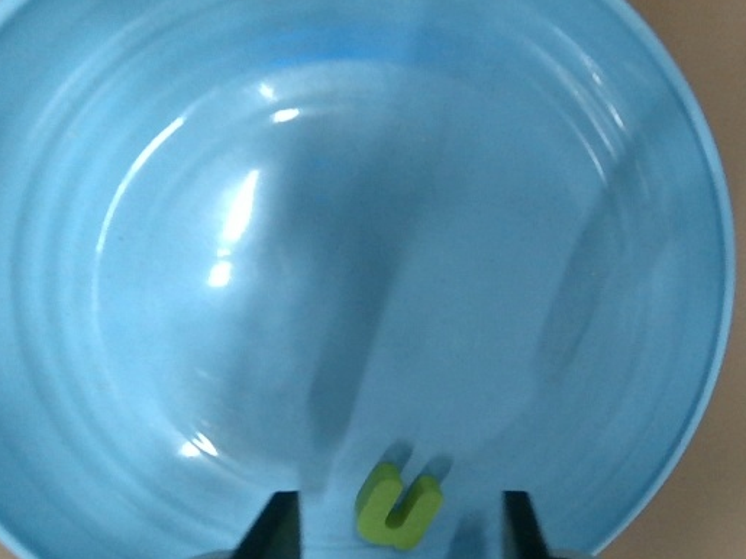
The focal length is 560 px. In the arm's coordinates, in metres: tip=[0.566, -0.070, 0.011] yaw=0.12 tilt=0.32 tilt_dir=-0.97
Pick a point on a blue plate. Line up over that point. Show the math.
Blue plate: pixel (320, 216)
Where the gripper would land: (398, 503)
Gap right in the image ≈ -0.016 m
Gap up in the image ≈ 0.088 m
Image right, in the arm's axes = (cos(yaw), sin(yaw)) = (cos(0.12), sin(0.12)) = (0.993, 0.120)
Image up, in the arm's axes = (-sin(yaw), cos(yaw)) = (-0.120, 0.993)
Move = gap right × image right + gap up × image up = -0.016 × (0.993, 0.120) + 0.088 × (-0.120, 0.993) = (-0.026, 0.085) m
Goal = tip + move = (0.566, -0.070) + (-0.026, 0.085) = (0.540, 0.015) m
Length of the move = √((-0.026)² + 0.085²) = 0.089 m
Lined up before the move (within 0.02 m)? 0.089 ≥ 0.02, so no
